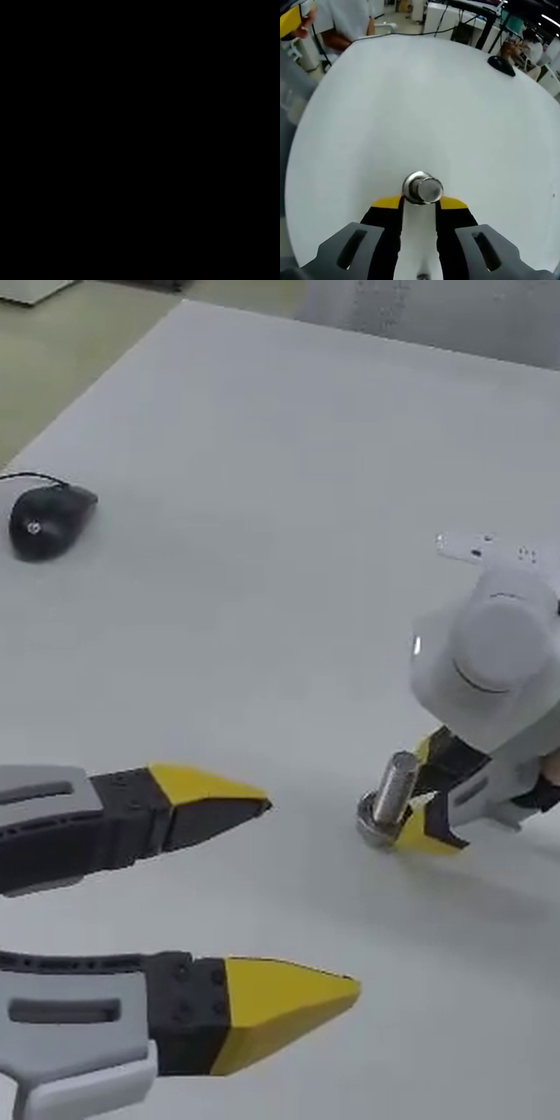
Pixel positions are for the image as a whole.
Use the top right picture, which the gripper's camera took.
What's the depth of the large bolt at (423,188) in this frame?
(1) 50 millimetres (2) 73 millimetres
=> (2) 73 millimetres
Compared to pixel (384,161), how much farther from the lens is pixel (440,129)?
(1) 3 millimetres (2) 6 millimetres (3) 12 millimetres (4) 25 millimetres
=> (4) 25 millimetres
Pixel (440,117) and pixel (442,47): how much farther off is the second one?
(1) 50 millimetres (2) 347 millimetres (3) 182 millimetres (4) 95 millimetres
=> (4) 95 millimetres
What's the z-distance of pixel (366,143) from the camera?
(1) 70 millimetres (2) 144 millimetres
=> (2) 144 millimetres
